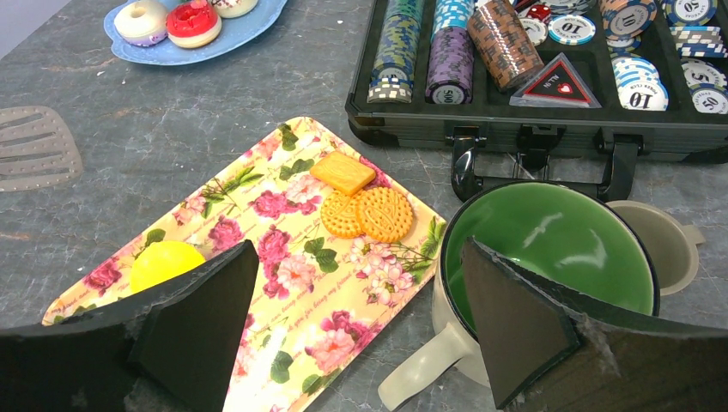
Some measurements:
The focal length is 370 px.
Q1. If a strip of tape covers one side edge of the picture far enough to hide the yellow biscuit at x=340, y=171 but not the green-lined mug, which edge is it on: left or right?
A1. left

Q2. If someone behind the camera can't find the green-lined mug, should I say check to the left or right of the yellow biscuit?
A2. right

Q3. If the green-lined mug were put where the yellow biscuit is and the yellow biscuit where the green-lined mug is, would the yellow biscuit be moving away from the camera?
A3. no

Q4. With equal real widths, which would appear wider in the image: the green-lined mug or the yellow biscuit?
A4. the green-lined mug

